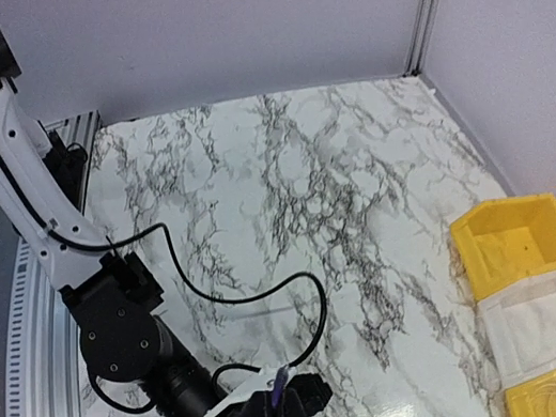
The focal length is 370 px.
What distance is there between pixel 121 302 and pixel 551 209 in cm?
57.0

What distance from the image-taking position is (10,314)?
0.443 m

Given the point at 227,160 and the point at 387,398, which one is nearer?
the point at 387,398

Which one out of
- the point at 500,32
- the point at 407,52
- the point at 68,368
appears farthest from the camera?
the point at 407,52

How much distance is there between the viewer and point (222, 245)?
0.511 m

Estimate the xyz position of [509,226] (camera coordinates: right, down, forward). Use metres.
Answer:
(0.364, 0.025, 0.503)

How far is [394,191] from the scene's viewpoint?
1.847ft

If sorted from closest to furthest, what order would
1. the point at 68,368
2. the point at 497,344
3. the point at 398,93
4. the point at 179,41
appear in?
the point at 497,344 < the point at 68,368 < the point at 179,41 < the point at 398,93

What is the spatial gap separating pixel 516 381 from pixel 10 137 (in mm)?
555

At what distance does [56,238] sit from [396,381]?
0.391 m

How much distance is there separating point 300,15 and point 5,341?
0.772m

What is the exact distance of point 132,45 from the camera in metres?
0.631

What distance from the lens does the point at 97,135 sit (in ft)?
2.185

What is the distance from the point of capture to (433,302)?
453 millimetres

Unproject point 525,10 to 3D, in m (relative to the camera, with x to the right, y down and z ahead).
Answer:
(0.391, -0.316, 0.435)

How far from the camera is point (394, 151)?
0.616 meters

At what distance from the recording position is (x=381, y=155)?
61.0cm

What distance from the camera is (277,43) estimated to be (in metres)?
0.706

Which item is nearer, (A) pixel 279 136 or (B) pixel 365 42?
(A) pixel 279 136

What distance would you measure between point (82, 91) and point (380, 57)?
658 millimetres

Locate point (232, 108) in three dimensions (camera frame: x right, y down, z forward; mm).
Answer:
(-87, -193, 692)

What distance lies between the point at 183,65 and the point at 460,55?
55.9cm
